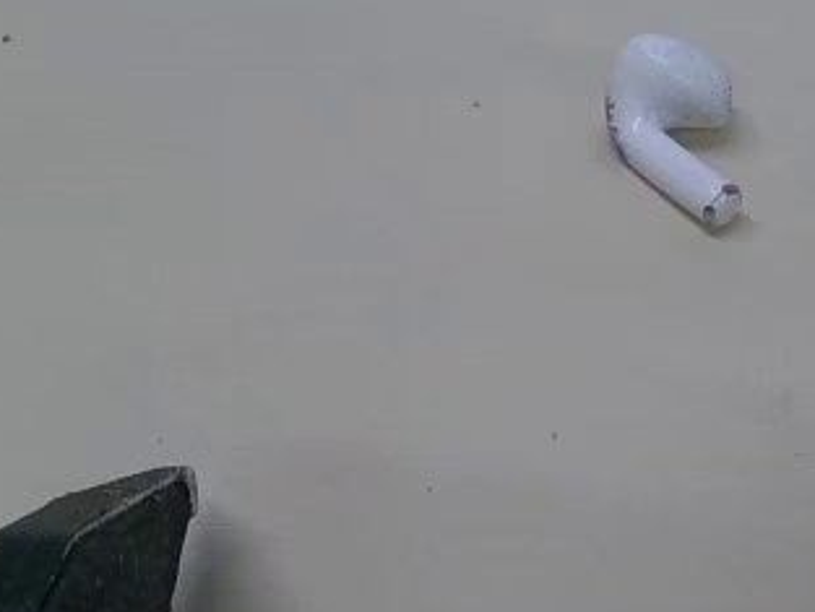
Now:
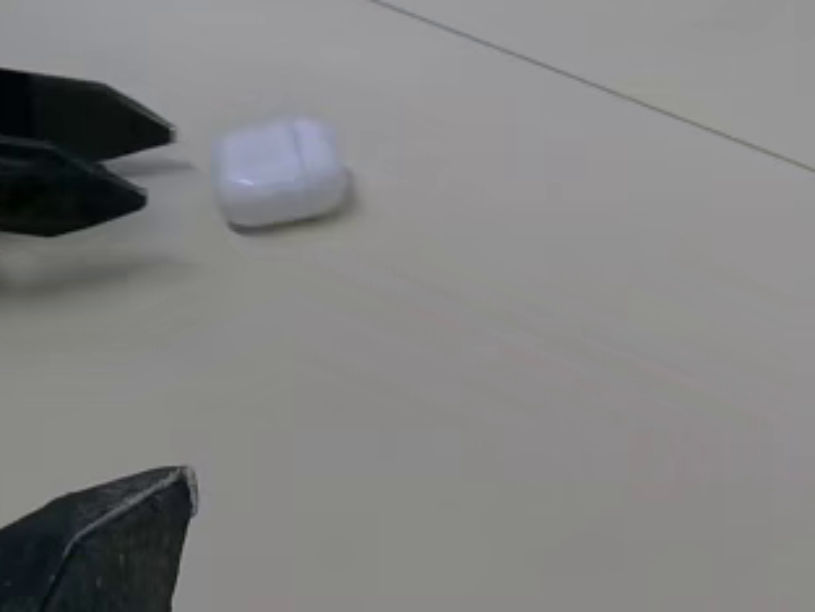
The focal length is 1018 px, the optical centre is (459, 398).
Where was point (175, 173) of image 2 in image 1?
out of view
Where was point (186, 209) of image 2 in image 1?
out of view
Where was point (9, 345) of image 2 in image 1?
out of view
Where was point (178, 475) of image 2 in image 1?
on the gripper
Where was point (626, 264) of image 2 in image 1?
out of view
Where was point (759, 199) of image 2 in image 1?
out of view
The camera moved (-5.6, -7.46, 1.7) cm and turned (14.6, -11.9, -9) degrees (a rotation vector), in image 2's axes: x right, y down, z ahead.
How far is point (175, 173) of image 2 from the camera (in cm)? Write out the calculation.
In image 1: out of view, so can't triangulate
Depth ≈ 37.9 cm
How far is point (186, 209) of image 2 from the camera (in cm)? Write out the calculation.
In image 1: out of view, so can't triangulate
Depth ≈ 35.6 cm
